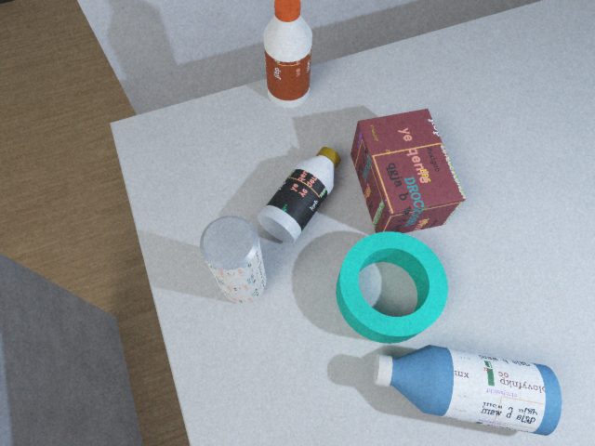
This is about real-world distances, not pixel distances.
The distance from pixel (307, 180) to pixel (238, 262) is 6.5 inches.
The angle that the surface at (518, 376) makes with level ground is 23°.
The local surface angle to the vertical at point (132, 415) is 1°.
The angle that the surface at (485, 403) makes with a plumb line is 59°.
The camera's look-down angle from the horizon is 66°.
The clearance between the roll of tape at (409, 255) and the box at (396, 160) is 0.4 inches.
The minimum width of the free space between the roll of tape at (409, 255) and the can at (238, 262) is 3.2 inches.
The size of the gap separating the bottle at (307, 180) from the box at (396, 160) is 0.9 inches.
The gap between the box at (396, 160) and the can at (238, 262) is 5.7 inches.
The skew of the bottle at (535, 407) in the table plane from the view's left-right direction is 10°.
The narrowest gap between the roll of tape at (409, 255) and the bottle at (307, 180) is 2.4 inches.
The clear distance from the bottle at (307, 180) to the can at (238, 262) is 1.6 inches.
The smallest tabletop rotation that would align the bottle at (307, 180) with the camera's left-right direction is 57°.
